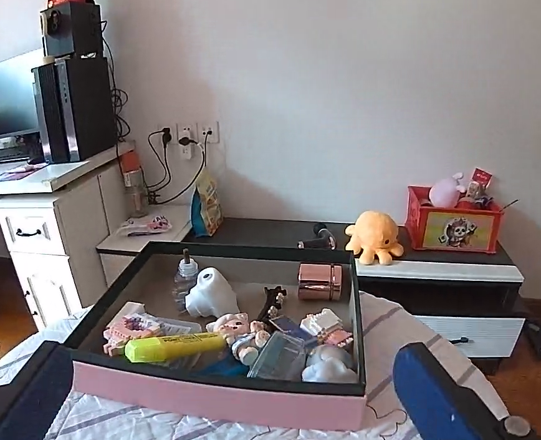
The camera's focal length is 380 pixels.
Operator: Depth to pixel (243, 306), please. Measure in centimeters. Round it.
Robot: about 46 cm
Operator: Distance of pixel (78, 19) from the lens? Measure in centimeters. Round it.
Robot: about 109 cm
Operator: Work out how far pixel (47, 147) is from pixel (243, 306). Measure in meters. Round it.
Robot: about 1.09 m
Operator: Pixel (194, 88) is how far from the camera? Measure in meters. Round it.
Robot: about 1.37 m
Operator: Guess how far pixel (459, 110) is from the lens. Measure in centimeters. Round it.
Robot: about 125 cm
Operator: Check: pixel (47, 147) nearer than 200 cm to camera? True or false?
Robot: true
